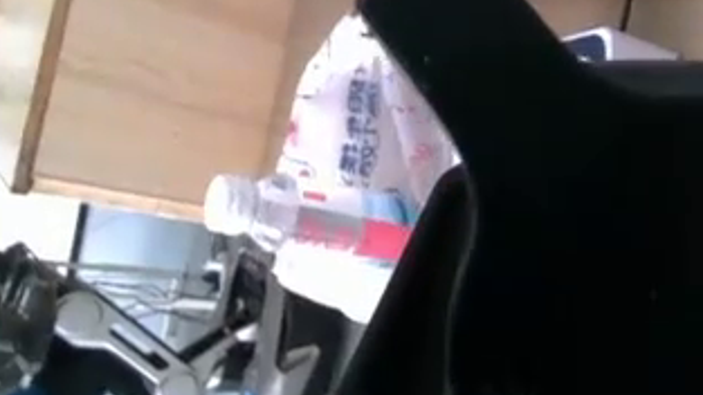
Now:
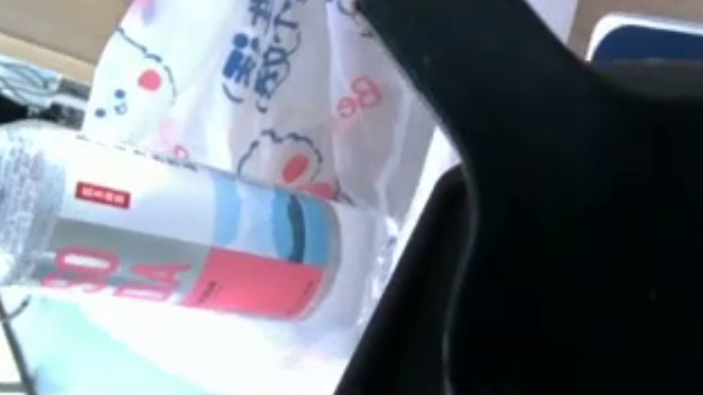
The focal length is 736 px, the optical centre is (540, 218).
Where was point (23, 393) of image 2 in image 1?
out of view
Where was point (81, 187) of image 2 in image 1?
[304, 193]
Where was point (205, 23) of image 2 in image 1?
[325, 143]
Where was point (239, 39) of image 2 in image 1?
[345, 147]
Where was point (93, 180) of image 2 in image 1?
[308, 190]
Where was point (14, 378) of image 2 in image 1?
out of view
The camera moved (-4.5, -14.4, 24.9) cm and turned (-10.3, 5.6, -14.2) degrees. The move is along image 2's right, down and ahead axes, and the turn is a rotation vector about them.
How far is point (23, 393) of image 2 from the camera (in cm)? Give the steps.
Same point in image 1: out of view, so can't triangulate
Estimated depth ≈ 245.2 cm
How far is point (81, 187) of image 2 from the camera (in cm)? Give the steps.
Same point in image 1: (304, 193)
Lens distortion: small
Corrected for the turn = (304, 193) rotated by (10.3, -5.6, 14.2) degrees = (245, -15)
Disparity in y = -15 - 187 = -202 px
Pixels from centre = -15 - 218 = -233 px
Depth = (focal length · move down - pixels from centre · move ahead) / disparity = (736 · (-14.4) - (-233) · 24.9) / (-202) = (-10598.4 - (-5801.7)) / (-202) = -4796.7 / (-202) = 23.7 cm
